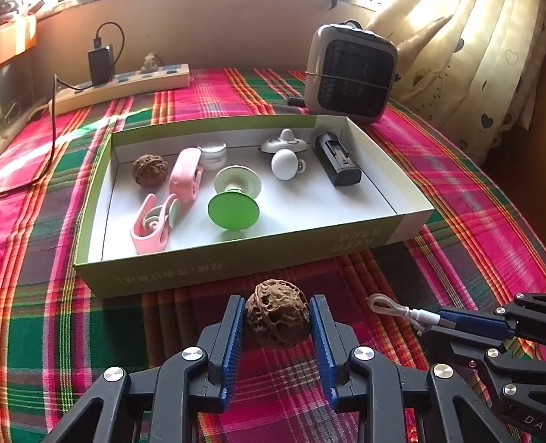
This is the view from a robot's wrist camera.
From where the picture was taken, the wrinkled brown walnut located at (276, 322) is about 100mm away.
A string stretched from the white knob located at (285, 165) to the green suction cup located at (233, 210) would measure 71mm.
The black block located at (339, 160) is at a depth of 228mm.
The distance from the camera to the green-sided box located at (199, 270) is 138mm.
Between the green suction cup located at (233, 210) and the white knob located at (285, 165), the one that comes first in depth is the green suction cup.
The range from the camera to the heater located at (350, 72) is 285mm.
